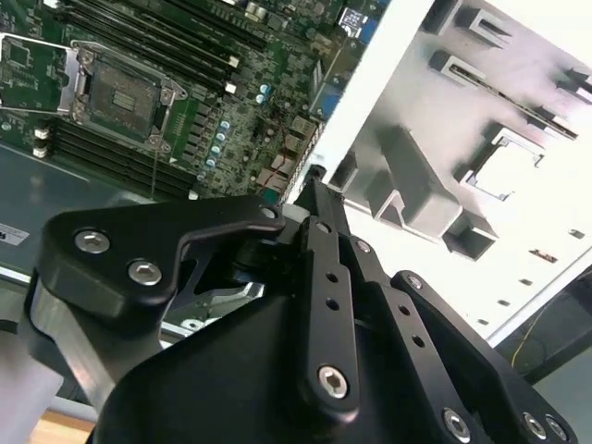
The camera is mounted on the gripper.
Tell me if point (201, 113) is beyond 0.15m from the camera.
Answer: yes
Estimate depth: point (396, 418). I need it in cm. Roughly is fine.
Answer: 7cm
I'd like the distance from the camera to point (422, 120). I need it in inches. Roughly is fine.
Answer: 13in
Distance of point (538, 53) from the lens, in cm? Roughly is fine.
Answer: 31cm
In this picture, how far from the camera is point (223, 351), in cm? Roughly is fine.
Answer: 7cm
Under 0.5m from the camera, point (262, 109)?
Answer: yes
